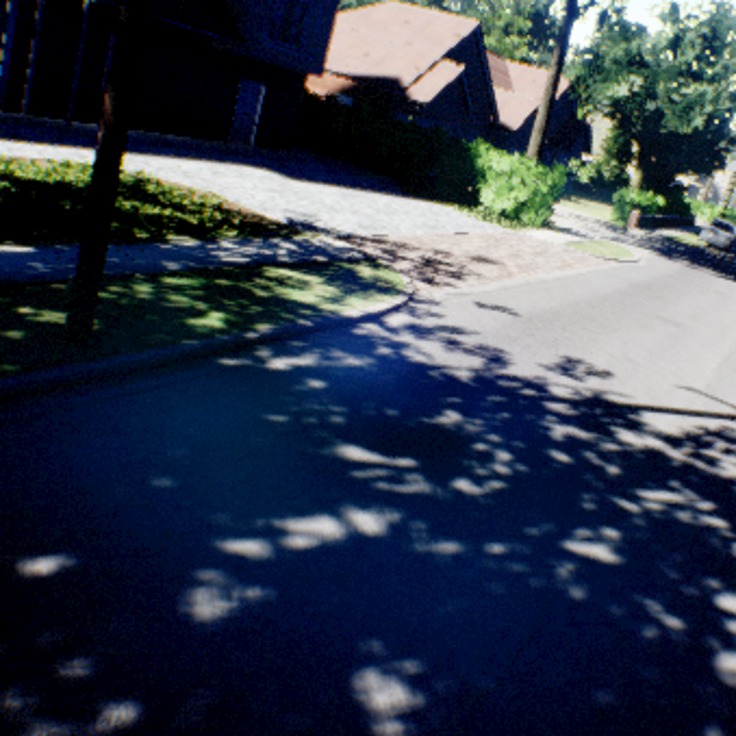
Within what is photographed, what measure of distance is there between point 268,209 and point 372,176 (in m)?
11.5

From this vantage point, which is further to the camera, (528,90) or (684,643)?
(528,90)

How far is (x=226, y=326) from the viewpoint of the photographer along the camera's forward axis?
8.41m

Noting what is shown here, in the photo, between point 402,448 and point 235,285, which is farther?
point 235,285

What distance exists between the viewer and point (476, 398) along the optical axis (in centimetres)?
837

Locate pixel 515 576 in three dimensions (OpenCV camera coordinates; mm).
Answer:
(1138, 1540, 5349)

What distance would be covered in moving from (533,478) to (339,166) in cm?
2205

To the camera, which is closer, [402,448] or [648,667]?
[648,667]

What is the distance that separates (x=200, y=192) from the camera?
15.6 metres

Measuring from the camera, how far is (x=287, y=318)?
9145 millimetres

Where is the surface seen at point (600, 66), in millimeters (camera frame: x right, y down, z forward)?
(13674, -17878, 37619)

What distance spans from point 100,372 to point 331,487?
2.45 metres

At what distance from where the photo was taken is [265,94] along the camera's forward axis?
2486cm

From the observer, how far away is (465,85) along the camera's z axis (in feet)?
104

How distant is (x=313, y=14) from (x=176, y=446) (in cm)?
2282

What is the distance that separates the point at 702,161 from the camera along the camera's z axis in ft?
136

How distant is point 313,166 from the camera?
2474 centimetres

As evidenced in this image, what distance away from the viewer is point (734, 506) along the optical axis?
7.17m

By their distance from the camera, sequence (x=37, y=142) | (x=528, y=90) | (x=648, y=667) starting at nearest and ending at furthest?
(x=648, y=667)
(x=37, y=142)
(x=528, y=90)

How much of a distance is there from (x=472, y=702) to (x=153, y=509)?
2.50 m

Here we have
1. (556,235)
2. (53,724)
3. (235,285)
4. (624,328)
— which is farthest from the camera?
(556,235)

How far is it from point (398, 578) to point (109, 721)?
76.0 inches

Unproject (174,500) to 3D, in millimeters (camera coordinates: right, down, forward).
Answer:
(-1311, 894, 5422)
